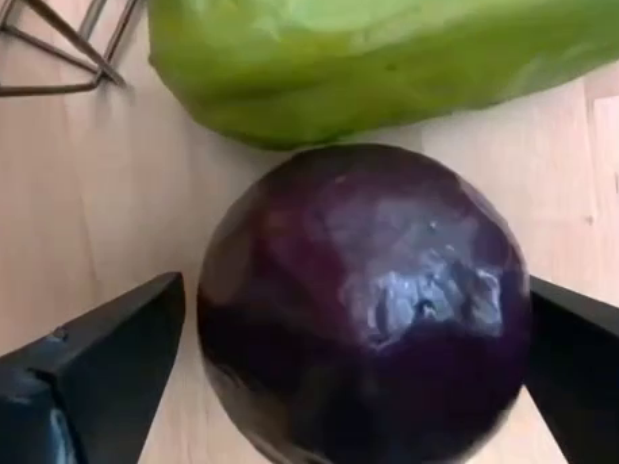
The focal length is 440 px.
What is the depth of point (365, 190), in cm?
7.7
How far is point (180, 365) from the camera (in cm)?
12.4
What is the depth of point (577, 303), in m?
0.085
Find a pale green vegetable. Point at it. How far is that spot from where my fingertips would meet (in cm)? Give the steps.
Where the fingertips would meet: at (335, 295), depth ≈ 10.9 cm
Pale green vegetable: at (302, 60), depth ≈ 7.8 cm
Forward = object depth - fingertip depth = 7.8 - 10.9 = -3.1 cm
Right of the fingertips ≈ -0.9 cm
Down from the fingertips ≈ -4.7 cm
Straight-line distance = √(forward² + right² + down²) = √((-3.1)² + (-0.9)² + (-4.7)²) = 5.7 cm
